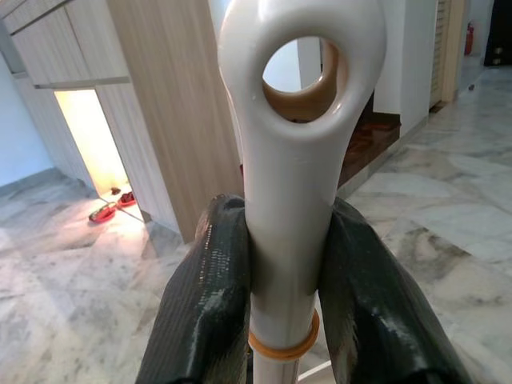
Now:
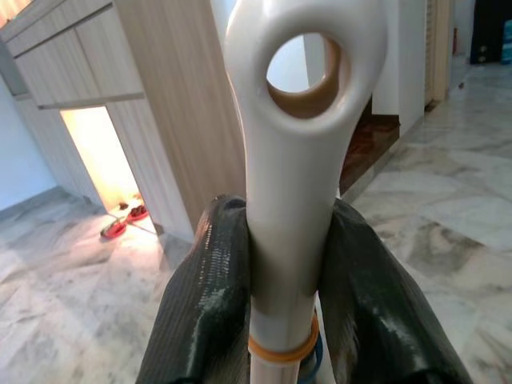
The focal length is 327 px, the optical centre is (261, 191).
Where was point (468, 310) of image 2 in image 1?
[444, 321]
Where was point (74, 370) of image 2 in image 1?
[42, 353]
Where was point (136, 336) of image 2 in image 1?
[108, 323]
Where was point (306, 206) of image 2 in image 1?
moved
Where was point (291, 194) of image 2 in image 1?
moved
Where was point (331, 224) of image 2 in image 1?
on the gripper
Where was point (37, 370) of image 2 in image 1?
[6, 350]
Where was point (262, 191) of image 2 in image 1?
moved
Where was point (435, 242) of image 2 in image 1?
[421, 249]
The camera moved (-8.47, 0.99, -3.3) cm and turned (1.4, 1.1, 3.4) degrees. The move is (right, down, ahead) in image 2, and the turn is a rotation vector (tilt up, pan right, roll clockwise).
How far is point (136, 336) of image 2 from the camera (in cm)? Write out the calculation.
Same point in image 1: (108, 323)
Lens distortion: small
Without the rotation = (108, 323) rotated by (-1.4, -1.1, -3.4) degrees = (107, 343)
Disparity in x = 107 − 136 = -29 px
Pixels from centre = 107 − 261 = -154 px
Depth = (focal length × move right − pixels from centre × move ahead) / disparity = (327 × (-8.47) − (-154) × (-3.3)) / (-29) = (-2769.69 − 508.2) / (-29) = -3277.89 / (-29) = 113.0 cm
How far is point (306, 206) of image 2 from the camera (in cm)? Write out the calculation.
Same point in image 1: it moved, so can't triangulate
Depth by eye ≈ 7.0 cm
